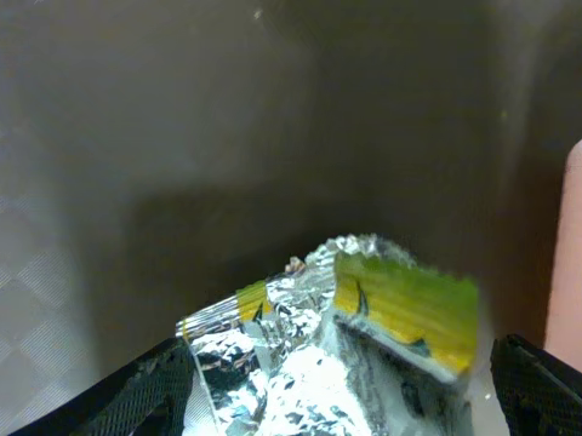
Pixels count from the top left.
How far apart sideways are the gripper tips and the wrapper, and in what direction? (in cm)
=> left by 0.2
how far is the wrapper in front of gripper along the direction its pointing
(in cm) Number only.
=> 1.2
